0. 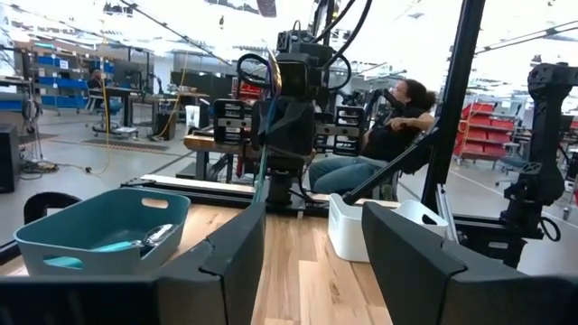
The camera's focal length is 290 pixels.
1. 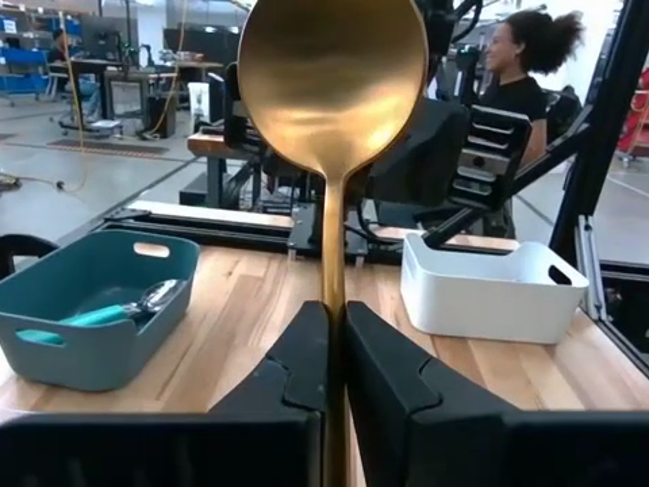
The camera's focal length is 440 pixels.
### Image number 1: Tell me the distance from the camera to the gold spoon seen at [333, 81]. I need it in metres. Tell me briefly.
Depth: 0.12 meters.

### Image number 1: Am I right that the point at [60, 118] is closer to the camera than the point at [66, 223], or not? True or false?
False

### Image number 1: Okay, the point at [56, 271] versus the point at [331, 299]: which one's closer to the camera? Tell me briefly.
Should be the point at [331, 299].

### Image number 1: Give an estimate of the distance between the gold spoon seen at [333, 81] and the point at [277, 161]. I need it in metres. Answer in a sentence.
It comes to 0.10 meters.

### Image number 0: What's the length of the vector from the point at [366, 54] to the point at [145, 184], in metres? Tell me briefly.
Around 4.37 meters.

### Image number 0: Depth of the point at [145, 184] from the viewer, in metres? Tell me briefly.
Around 0.74 meters.

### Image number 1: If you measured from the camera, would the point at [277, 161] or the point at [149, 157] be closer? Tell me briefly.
The point at [277, 161].

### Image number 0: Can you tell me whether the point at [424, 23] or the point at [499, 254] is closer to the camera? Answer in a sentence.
It's the point at [499, 254].

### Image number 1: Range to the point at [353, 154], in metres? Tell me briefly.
Around 0.12 meters.

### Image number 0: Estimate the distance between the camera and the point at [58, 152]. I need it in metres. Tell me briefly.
3.96 meters or so.

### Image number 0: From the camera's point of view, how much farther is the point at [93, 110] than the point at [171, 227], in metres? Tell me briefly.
4.81 meters more distance.

